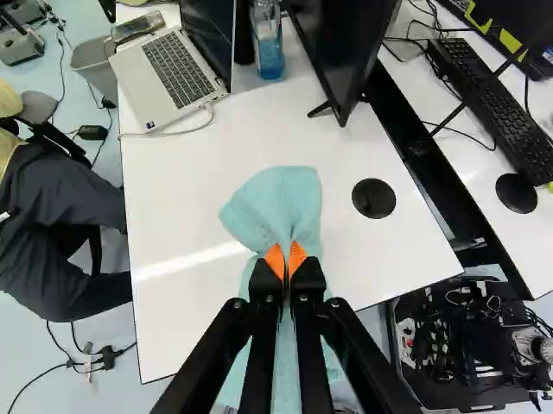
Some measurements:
By my estimate, the open laptop @ column 177, row 73 is 531 mm from the camera.
Measured in 3D, the distance from the table @ column 189, row 197 to the black disc @ column 375, row 197 is 387 mm.
Along the camera's viewing axis, the point at column 193, row 364 is 91 mm out.
Seen from the camera, of the point at column 489, row 214 and the monitor @ column 342, row 53 the further one is the point at column 489, row 214.
